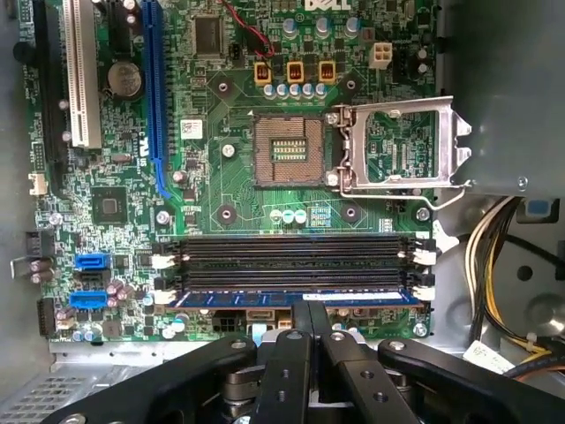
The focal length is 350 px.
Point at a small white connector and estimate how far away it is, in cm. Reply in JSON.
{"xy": [381, 50], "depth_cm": 19.1}
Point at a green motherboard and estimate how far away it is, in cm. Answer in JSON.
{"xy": [250, 143], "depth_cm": 20.8}
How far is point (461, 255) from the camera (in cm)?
22.1
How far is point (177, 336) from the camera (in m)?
0.221
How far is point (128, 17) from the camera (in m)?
0.194
